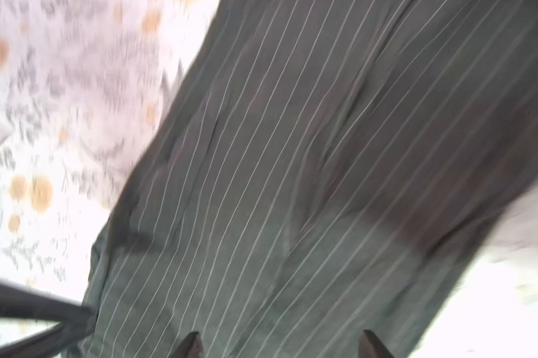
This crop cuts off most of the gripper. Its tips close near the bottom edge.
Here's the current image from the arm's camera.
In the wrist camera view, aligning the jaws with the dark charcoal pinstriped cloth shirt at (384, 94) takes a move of 7.3 centimetres to the right and 6.4 centimetres up.
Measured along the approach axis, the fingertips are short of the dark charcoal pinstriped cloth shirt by 13.0 centimetres.
